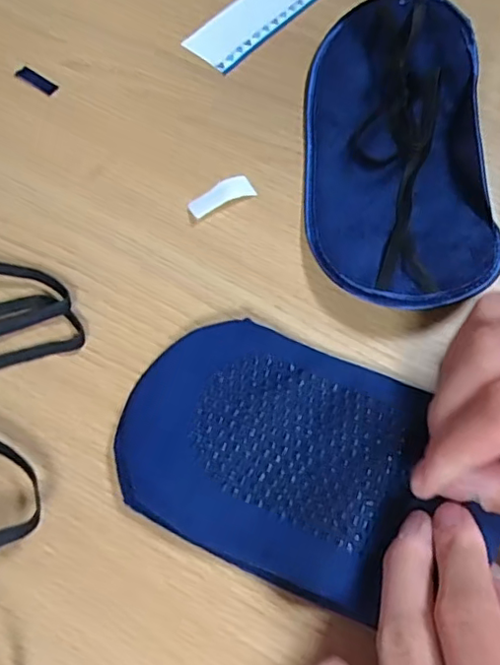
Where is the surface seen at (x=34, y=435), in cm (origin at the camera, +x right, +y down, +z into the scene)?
(-8.7, 4.1, 24.4)

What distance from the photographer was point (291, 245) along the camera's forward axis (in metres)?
0.27

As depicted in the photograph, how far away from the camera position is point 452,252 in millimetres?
252

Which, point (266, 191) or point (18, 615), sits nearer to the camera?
point (18, 615)

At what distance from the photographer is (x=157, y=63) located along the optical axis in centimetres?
31.3

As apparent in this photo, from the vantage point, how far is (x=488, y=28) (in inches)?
12.56

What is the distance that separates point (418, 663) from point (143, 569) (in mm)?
105

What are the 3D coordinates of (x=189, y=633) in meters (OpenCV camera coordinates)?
(-0.021, 0.108, 0.218)

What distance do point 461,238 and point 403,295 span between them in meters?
0.04

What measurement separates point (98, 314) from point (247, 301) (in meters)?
0.07

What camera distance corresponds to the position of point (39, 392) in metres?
0.25

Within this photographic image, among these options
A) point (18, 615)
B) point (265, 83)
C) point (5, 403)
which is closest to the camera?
point (18, 615)

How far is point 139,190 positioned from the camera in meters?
0.28

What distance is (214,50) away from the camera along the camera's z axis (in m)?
0.31

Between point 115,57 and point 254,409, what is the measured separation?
0.693 feet

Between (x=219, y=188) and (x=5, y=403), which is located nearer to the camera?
(x=5, y=403)

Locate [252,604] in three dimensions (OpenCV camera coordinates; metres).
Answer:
(0.001, 0.099, 0.221)

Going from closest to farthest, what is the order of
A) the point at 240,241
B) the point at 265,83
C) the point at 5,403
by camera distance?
the point at 5,403, the point at 240,241, the point at 265,83

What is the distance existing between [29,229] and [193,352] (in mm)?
104

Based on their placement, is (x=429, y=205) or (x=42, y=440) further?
(x=429, y=205)

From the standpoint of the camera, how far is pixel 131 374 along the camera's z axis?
25.3 centimetres

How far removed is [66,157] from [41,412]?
12.9 centimetres

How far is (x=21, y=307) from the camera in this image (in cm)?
25.9
